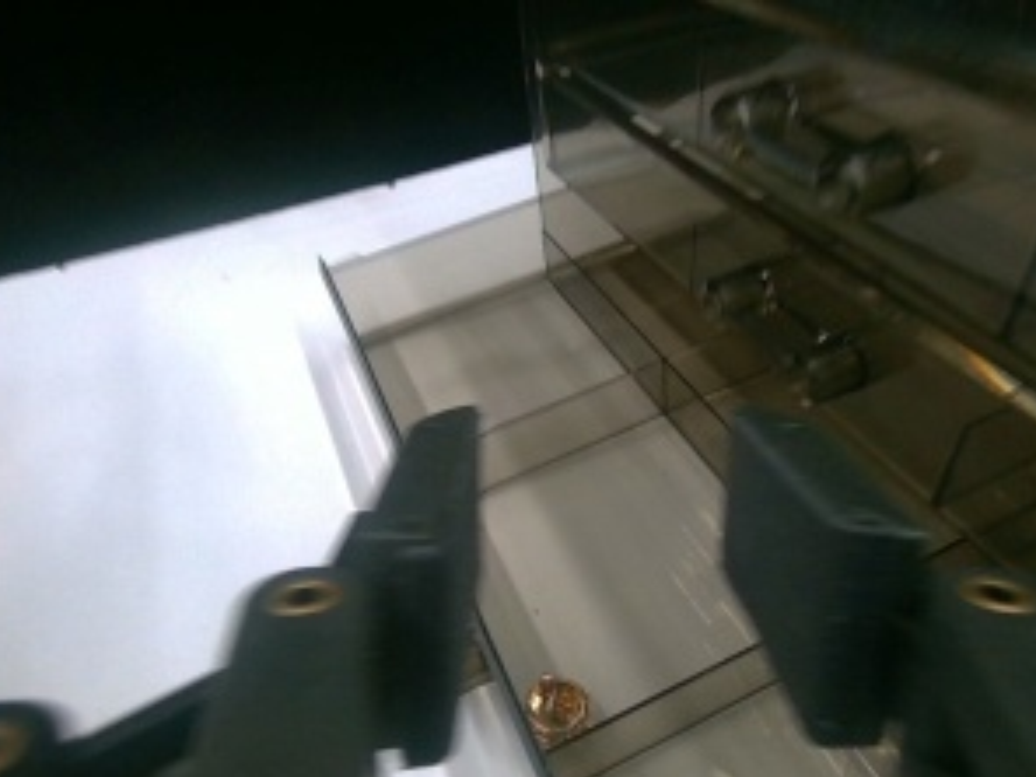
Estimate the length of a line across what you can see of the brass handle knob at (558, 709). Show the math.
Actual size ≈ 1.2 cm
Edges: (558, 677), (558, 743)
Apparent size = 743 − 677 = 66 px
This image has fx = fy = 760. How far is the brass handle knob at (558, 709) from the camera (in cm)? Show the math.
Distance from the camera = focal length × actual size ÷ apparent size = 760 × 1.2 ÷ 66 = 13.8 cm
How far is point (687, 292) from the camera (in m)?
0.171
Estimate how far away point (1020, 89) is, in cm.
8.6
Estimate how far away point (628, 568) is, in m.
0.164
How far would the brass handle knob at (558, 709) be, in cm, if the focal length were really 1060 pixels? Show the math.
Distance from the camera = focal length × actual size ÷ apparent size = 1060 × 1.2 ÷ 66 = 19.3 cm
